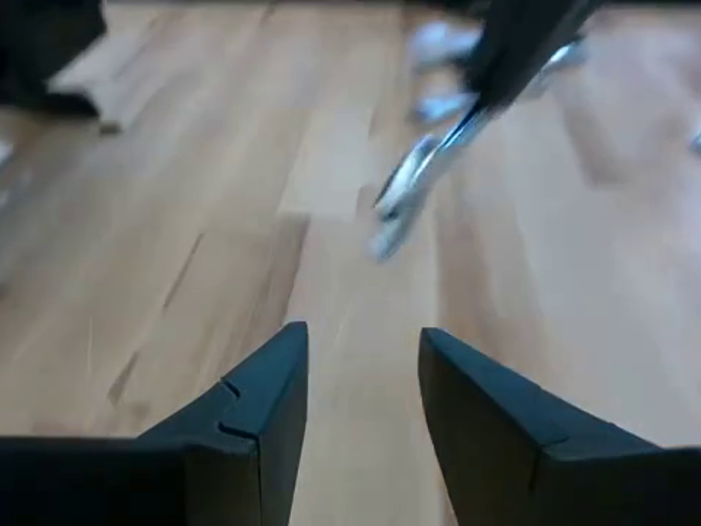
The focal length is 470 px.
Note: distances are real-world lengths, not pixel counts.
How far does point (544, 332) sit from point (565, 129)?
0.602ft

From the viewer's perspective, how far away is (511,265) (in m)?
0.24

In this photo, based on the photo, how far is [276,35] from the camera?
1.510 ft

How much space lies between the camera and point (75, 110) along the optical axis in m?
0.34

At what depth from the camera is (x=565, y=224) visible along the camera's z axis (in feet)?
0.86

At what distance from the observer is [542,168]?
300 millimetres

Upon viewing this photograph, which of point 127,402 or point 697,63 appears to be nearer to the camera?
point 127,402

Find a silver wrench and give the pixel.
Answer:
(422, 164)

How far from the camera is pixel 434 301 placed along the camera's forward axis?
223 millimetres

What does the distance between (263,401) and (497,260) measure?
196mm

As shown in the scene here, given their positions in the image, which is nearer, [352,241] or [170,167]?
[352,241]

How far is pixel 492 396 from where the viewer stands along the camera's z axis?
0.07 meters

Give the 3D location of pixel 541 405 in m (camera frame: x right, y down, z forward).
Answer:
(0.027, 0.020, 0.069)

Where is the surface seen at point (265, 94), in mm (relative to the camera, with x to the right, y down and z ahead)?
(-68, -133, 372)

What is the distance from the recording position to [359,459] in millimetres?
170

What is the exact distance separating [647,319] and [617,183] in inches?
4.13

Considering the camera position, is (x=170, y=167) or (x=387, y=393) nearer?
(x=387, y=393)

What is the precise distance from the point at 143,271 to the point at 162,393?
0.07m
